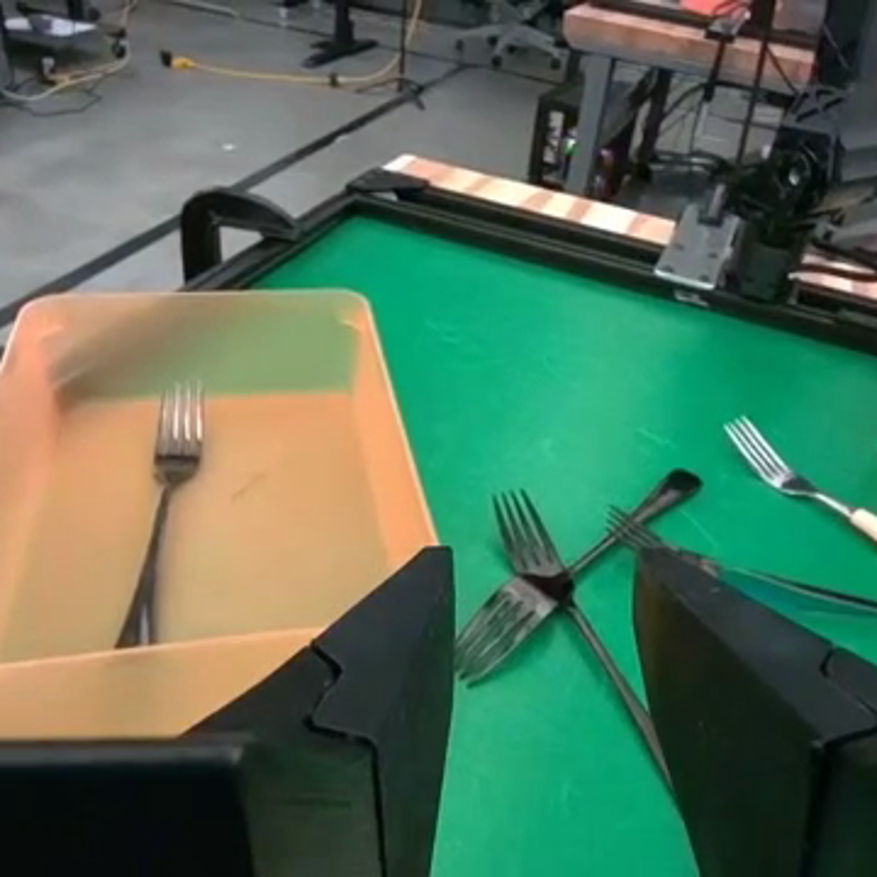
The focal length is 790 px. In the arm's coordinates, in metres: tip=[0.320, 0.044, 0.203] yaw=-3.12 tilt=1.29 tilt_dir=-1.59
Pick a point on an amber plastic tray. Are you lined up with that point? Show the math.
Amber plastic tray: at (252, 537)
Going straight down, the gripper lands: below the picture
Gap right in the picture ≈ -0.096 m
Gap up in the picture ≈ 0.214 m
Picture right, in the arm's axes = (cos(yaw), sin(yaw)) = (cos(-3.12), sin(-3.12)) = (-1.000, -0.022)
Picture up, in the arm's axes = (-sin(yaw), cos(yaw)) = (0.022, -1.000)
Move = gap right × picture right + gap up × picture up = -0.096 × (-1.000, -0.022) + 0.214 × (0.022, -1.000) = (0.101, -0.212) m
Goal = tip + move = (0.320, 0.044) + (0.101, -0.212) = (0.421, -0.168) m
Length of the move = √(0.101² + (-0.212)²) = 0.235 m
Lined up (within 0.02 m)? 0.235 ≥ 0.02, so no
